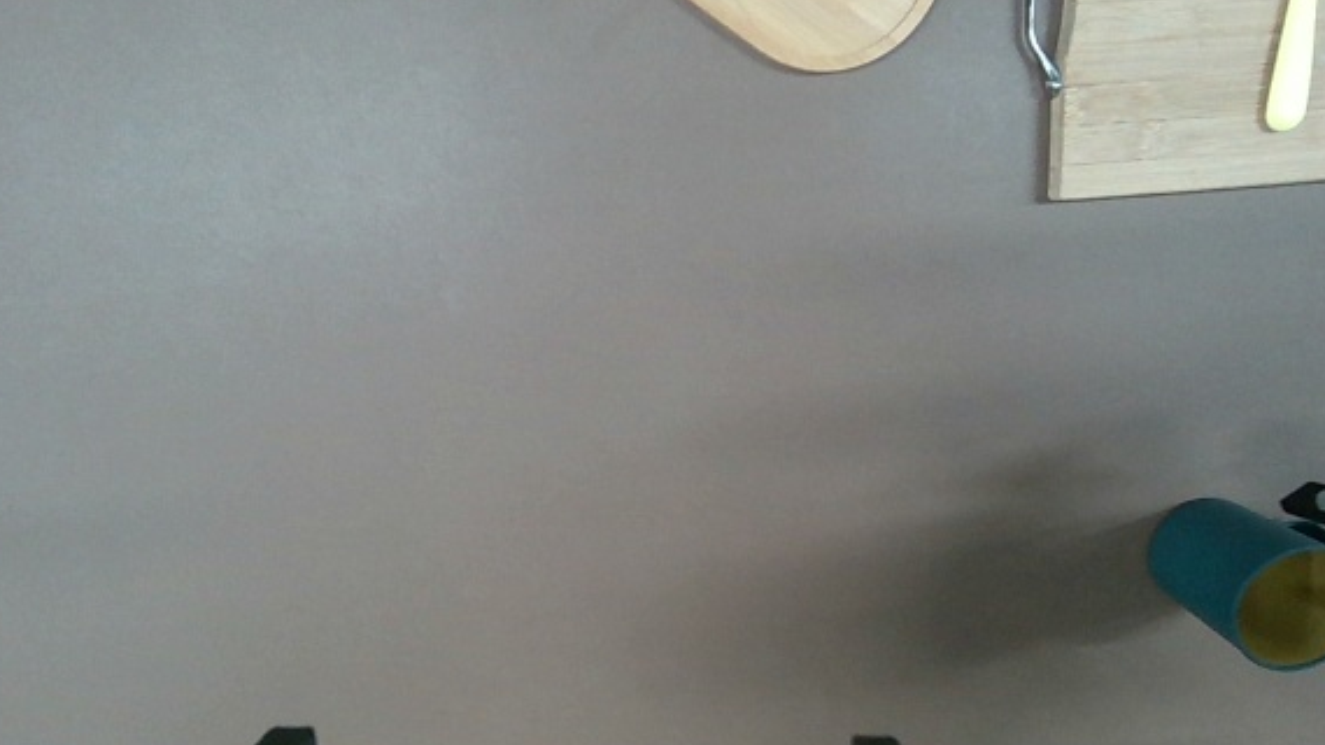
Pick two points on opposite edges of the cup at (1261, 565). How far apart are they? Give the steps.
Actual size ≈ 8.0 cm
Edges: (1225, 639), (1282, 524)
Apparent size = √((1282 − 1225)² + (639 − 524)²) = 128 px
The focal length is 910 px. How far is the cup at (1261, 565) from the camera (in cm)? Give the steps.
Distance = focal length × actual size ÷ apparent size = 910 × 8.0 ÷ 128 = 56.9 cm
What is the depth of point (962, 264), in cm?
56.6
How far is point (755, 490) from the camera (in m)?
0.60
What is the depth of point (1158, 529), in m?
0.61
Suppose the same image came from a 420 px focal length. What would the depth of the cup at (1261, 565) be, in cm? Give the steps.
Distance = focal length × actual size ÷ apparent size = 420 × 8.0 ÷ 128 = 26.2 cm
